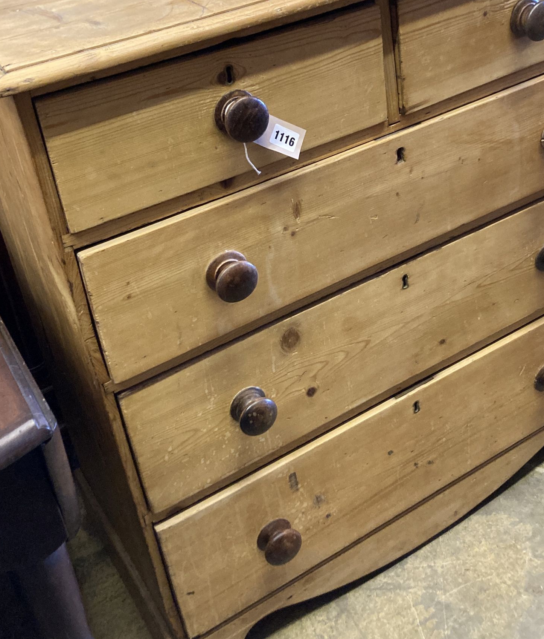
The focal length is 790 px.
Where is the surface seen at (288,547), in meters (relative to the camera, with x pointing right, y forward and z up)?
(0.02, 1.15, -0.32)

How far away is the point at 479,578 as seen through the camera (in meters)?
1.33

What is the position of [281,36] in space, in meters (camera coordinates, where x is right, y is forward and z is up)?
(0.01, 0.85, 0.31)

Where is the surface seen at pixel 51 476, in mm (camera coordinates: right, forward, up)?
(-198, 728, -140)

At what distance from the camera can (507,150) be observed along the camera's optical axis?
1.09m

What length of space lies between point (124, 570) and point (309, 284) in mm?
650

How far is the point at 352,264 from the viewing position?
103cm

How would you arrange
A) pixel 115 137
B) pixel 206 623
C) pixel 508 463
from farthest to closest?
pixel 508 463
pixel 206 623
pixel 115 137

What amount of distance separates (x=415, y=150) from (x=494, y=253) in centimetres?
25

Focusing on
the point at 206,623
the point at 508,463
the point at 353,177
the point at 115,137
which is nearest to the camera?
the point at 115,137

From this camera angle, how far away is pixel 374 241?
3.39ft

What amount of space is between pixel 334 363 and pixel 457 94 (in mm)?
395

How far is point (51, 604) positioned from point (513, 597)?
0.77 m

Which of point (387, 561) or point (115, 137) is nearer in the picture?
point (115, 137)

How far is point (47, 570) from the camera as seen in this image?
0.83m

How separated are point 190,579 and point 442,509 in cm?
47

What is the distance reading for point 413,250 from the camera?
109 cm

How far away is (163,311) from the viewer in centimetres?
91

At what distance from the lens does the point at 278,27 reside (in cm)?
85

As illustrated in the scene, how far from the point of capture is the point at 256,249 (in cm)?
95

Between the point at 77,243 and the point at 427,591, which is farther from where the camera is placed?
the point at 427,591

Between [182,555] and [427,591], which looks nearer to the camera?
[182,555]

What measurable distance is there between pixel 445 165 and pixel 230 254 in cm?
33
